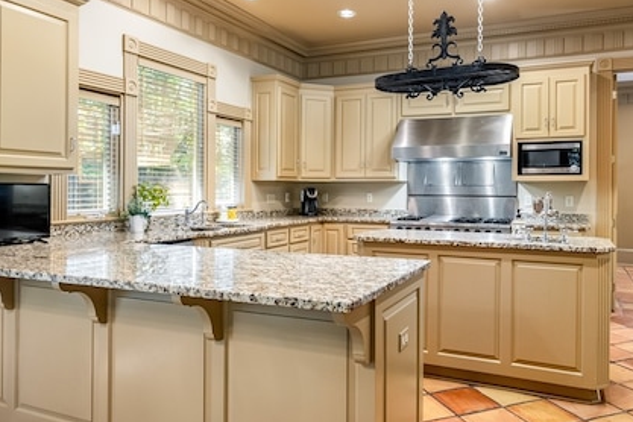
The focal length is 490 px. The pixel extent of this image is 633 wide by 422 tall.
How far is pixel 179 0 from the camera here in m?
4.28

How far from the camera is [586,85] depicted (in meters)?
4.41

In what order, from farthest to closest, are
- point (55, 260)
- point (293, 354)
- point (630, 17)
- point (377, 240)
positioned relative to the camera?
point (630, 17), point (377, 240), point (55, 260), point (293, 354)

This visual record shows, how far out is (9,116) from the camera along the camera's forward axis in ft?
9.08

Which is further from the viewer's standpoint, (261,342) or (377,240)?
(377,240)

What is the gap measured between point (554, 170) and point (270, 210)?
3072mm

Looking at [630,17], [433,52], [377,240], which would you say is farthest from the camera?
[433,52]

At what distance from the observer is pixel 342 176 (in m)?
5.74

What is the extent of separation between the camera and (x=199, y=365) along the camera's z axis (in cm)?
202

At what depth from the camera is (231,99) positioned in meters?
5.02

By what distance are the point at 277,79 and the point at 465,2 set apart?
206cm

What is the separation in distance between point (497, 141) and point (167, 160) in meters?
3.08

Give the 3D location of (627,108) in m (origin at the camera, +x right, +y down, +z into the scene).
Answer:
(4.85, -1.60, 7.20)

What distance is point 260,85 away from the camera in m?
5.28

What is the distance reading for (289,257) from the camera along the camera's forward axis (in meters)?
2.32

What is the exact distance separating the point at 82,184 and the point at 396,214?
328cm

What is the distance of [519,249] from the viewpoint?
9.36 feet

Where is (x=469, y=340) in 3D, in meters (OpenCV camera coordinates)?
(0.98, 0.82, 3.07)

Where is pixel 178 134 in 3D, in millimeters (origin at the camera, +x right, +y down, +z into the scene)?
(-1202, -682, 4435)

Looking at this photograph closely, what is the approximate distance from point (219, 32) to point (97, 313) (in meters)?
3.37

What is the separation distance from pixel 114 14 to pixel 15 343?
2416 mm

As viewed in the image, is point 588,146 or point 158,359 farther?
point 588,146
